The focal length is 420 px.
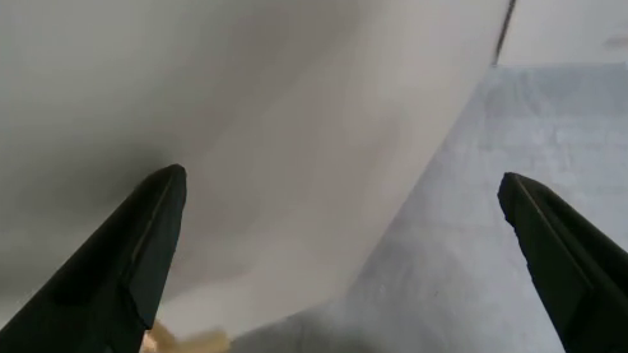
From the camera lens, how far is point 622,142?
0.619 metres

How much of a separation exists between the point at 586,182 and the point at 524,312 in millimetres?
216

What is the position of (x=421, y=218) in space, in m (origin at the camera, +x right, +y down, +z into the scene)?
(0.178, 0.071, 0.692)

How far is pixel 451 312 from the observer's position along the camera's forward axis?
0.640 metres

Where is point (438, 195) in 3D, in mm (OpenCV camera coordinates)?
(207, 32, 691)

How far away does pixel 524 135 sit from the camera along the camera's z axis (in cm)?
66.7

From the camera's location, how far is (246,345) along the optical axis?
29.26 inches

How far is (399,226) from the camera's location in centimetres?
70.2

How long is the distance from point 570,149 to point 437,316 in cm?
32.9

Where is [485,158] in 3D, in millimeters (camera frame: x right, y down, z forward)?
(280, -28, 678)

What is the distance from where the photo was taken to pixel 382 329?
668mm

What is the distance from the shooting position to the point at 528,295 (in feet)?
2.013

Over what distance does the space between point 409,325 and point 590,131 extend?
408 millimetres

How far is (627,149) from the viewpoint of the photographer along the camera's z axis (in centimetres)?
61.5

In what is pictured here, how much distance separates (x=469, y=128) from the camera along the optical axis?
2.292 ft
